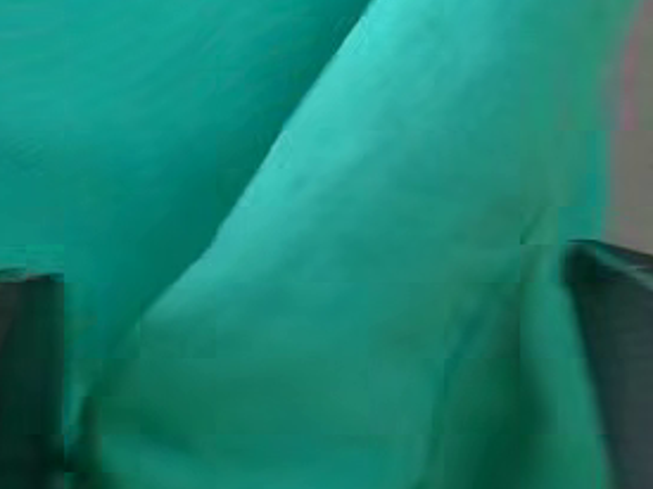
From the lens, the spot at pixel x=117, y=119 is about 10.6 centimeters away.
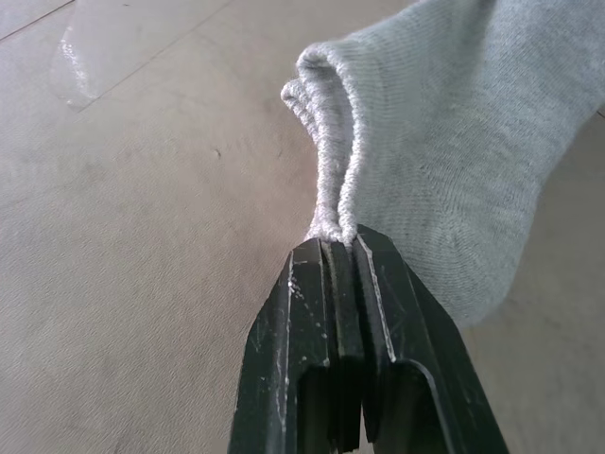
From the lens, the spot at pixel x=44, y=380 is about 8.6 centimeters away.
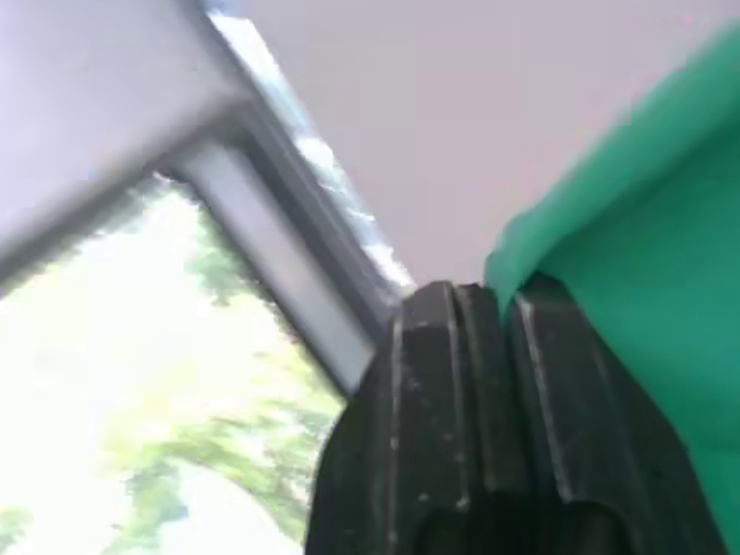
From the lens, the spot at pixel x=693, y=126 is about 8.0 centimeters away.
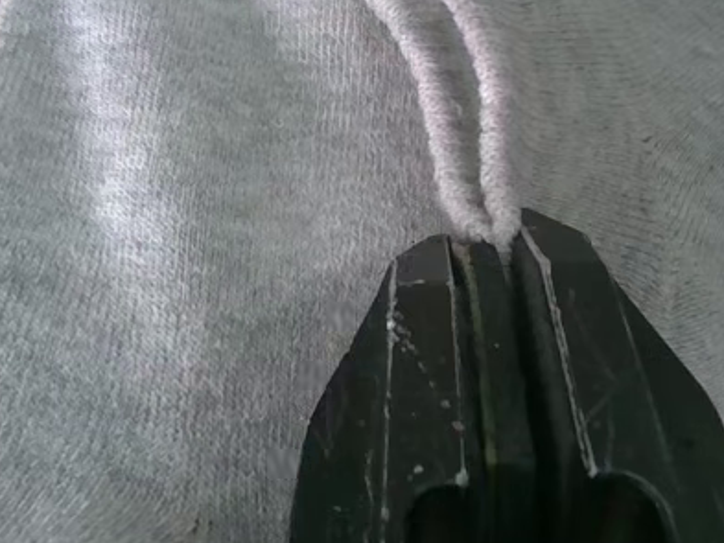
From the lens, the spot at pixel x=662, y=407 is about 6.1 centimeters away.
